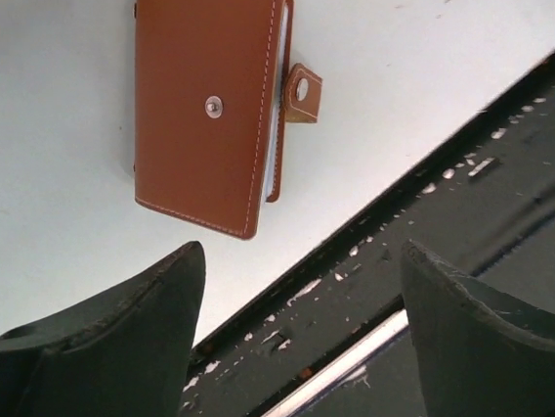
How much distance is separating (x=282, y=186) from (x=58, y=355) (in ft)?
0.560

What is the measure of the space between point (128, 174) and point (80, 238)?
4.6 cm

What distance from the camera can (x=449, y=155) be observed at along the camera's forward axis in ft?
0.726

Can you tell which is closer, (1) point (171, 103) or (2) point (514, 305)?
(2) point (514, 305)

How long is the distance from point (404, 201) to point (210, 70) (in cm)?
12.3

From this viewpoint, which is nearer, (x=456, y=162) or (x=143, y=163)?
(x=143, y=163)

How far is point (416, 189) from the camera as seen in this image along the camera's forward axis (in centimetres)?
22.6

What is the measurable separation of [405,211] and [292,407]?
5.53 inches

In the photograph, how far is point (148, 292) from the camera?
99mm

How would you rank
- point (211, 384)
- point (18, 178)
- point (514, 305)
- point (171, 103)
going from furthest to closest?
point (211, 384) > point (18, 178) > point (171, 103) > point (514, 305)

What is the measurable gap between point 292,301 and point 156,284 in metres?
0.149

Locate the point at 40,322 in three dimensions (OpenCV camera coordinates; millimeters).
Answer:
(-45, 22, 83)

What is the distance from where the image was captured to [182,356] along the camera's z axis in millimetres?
124

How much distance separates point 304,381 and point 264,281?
70 millimetres

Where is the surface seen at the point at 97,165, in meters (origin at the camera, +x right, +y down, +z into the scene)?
(-0.094, -0.022, 0.226)

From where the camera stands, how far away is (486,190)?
223mm

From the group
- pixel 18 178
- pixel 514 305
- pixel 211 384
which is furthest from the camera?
pixel 211 384

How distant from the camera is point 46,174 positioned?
22.8 centimetres

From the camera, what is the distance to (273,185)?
0.707 feet

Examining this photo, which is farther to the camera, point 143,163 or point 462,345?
point 143,163

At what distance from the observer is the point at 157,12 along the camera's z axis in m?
0.178

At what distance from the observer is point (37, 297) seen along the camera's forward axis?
0.248 meters

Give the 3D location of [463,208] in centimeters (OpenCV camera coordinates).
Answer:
(10.3, 0.0, 22.6)
